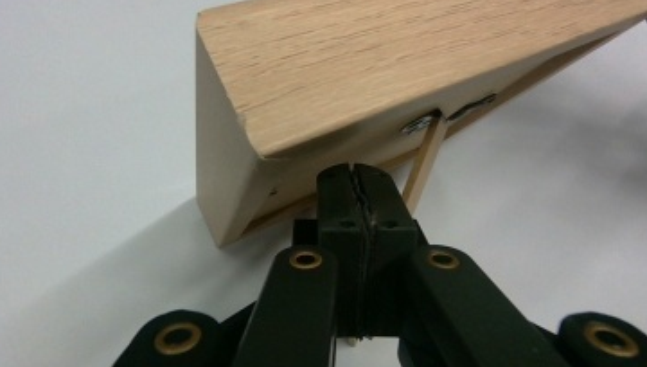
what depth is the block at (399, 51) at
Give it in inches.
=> 2.8in
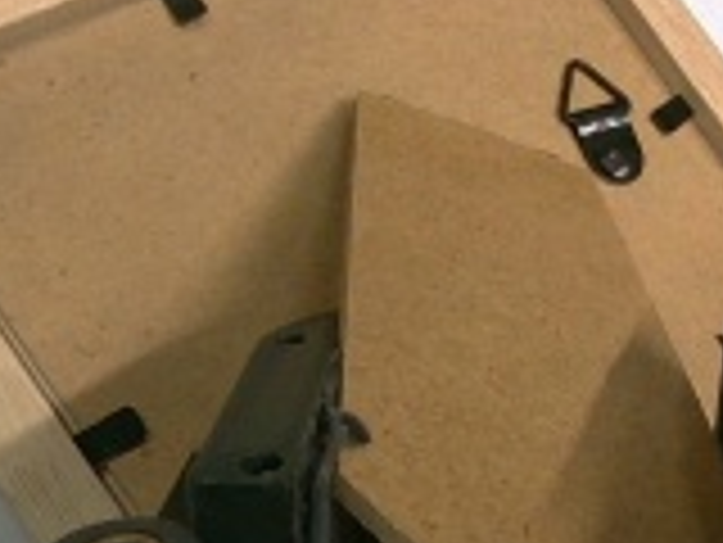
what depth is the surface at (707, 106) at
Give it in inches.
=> 5.8in
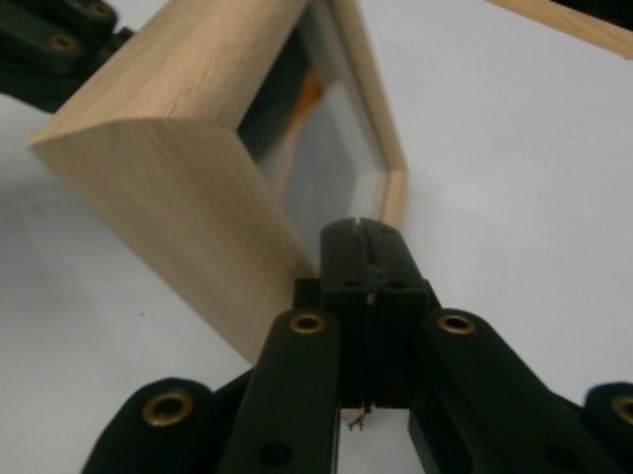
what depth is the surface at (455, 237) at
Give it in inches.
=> 8.0in
